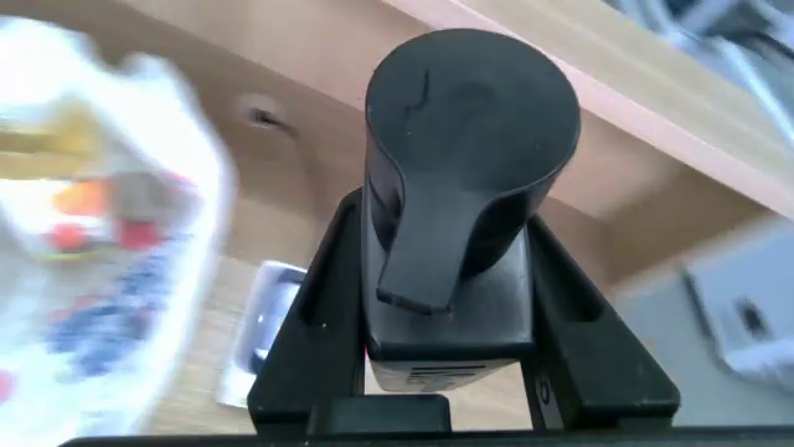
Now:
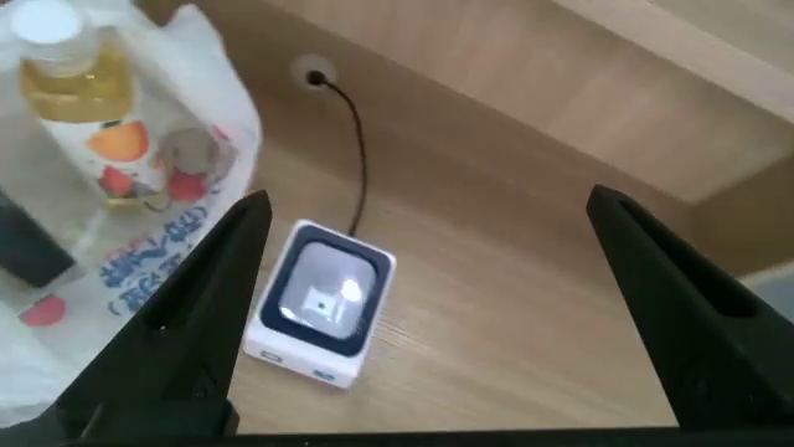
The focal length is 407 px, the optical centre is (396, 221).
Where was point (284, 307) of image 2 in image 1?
[259, 348]
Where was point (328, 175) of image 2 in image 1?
[282, 213]
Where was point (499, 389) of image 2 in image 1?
[461, 403]
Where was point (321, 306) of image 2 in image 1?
hidden
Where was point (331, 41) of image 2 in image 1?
[271, 78]
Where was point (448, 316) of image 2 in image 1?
hidden
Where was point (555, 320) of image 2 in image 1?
hidden
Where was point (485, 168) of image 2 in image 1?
hidden
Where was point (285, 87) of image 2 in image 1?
[229, 125]
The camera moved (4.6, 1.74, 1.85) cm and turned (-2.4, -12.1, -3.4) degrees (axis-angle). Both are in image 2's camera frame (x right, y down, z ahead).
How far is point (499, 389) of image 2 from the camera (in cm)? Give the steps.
Match in image 1: (461, 403)
Lens distortion: small
Corrected for the turn = (461, 403) rotated by (2.4, 12.1, 3.4) degrees = (540, 398)
Shift in x = 540 - 499 = 41 px
Pixels from centre = 540 - 396 = 144 px
Depth = (focal length * move right - pixels from centre * move ahead) / shift = (407 * 4.6 - 144 * 1.85) / 41 = (1872.2 - 266.4) / 41 = 1605.8 / 41 = 39.2 cm
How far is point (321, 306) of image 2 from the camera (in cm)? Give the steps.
Match in image 1: hidden, so can't triangulate
Depth ≈ 32.0 cm
